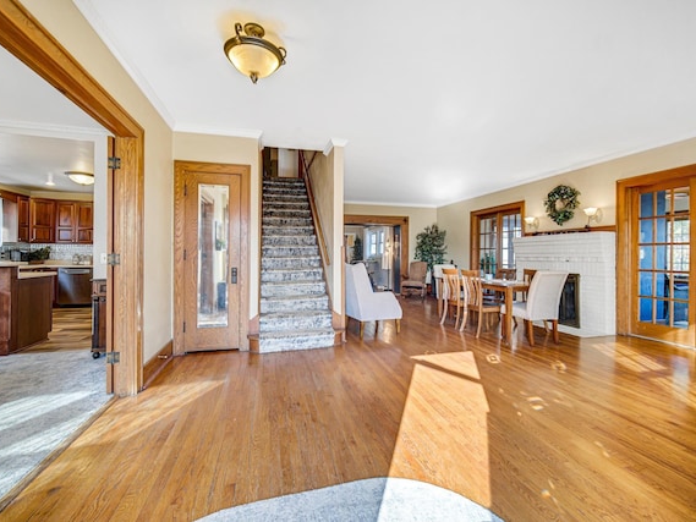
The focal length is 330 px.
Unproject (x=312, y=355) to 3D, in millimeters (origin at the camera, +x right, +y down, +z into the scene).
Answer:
(-396, 1052, 3653)

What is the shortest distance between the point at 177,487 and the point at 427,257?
26.1 feet

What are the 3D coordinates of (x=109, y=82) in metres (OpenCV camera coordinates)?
(-1.59, -1.19, 2.20)

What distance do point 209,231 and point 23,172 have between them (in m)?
4.45

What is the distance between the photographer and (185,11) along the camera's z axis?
6.41 ft

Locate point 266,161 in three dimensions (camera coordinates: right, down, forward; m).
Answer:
(-1.77, -2.13, 7.07)

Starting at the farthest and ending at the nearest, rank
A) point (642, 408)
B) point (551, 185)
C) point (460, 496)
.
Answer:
1. point (551, 185)
2. point (642, 408)
3. point (460, 496)

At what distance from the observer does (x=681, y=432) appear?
203 cm

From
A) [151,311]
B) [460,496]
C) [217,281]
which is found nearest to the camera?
[460,496]

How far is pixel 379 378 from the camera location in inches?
116

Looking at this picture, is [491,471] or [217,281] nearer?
[491,471]

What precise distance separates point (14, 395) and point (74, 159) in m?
3.69

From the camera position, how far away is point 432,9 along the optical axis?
1903 mm

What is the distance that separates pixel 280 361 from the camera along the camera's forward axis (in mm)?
3436

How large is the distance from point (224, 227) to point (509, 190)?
563 centimetres

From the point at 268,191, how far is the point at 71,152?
2.83m

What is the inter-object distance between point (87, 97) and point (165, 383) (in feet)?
7.23

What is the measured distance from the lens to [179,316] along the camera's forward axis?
358 cm

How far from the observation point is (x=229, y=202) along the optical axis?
3758mm

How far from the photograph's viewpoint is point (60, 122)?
3263 millimetres

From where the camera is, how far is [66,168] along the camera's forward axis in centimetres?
530

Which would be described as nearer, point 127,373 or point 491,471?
point 491,471

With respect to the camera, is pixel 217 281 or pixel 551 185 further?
pixel 551 185
